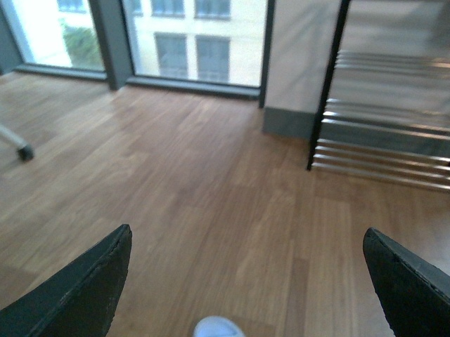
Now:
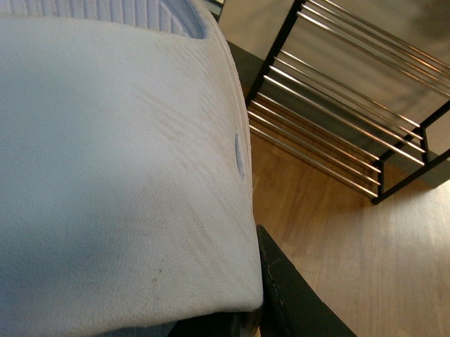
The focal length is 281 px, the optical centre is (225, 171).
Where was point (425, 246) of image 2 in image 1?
out of view
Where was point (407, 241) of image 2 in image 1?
out of view
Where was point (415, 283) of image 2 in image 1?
out of view
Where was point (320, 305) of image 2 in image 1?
on the gripper
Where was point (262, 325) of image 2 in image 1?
on the gripper
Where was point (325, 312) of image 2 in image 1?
on the gripper
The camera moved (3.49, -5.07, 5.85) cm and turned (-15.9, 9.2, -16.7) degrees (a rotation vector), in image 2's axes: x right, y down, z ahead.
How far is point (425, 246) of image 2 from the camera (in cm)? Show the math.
In image 1: out of view, so can't triangulate
Estimated depth ≈ 75.9 cm
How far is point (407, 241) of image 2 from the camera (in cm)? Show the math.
In image 1: out of view, so can't triangulate
Estimated depth ≈ 74.7 cm
